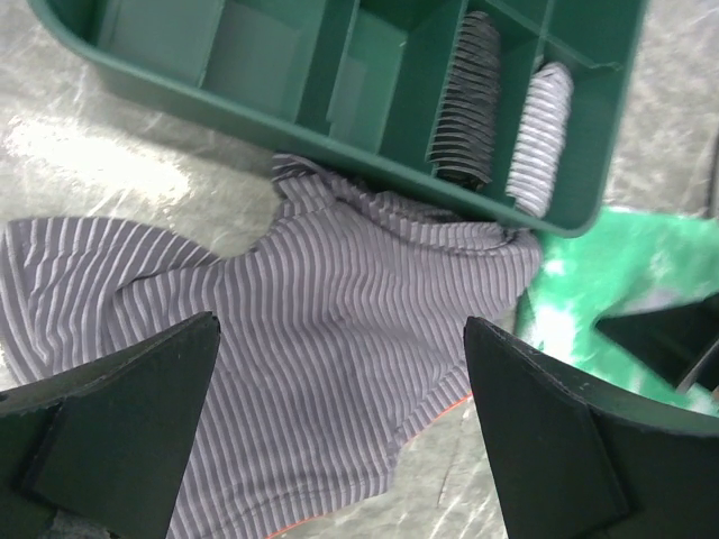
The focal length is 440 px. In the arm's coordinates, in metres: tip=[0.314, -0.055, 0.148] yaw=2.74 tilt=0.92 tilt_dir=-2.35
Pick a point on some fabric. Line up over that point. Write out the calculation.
Fabric: at (343, 311)
Where the gripper would land: (260, 293)
Offset right in the image ≈ 0.060 m
Offset up in the image ≈ -0.016 m
Image right, in the arm's axes = (cos(yaw), sin(yaw)) = (cos(2.74), sin(2.74)) = (-0.920, 0.391)
Image up, in the arm's axes = (-sin(yaw), cos(yaw)) = (-0.391, -0.920)
Move = offset right × image right + offset up × image up = 0.060 × (-0.920, 0.391) + (-0.016) × (-0.391, -0.920) = (-0.049, 0.038) m
Goal = tip + move = (0.314, -0.055) + (-0.049, 0.038) = (0.265, -0.017) m
Length of the move = √((-0.049)² + 0.038²) = 0.062 m
Lined up already (within 0.02 m)? 0.062 ≥ 0.02, so no
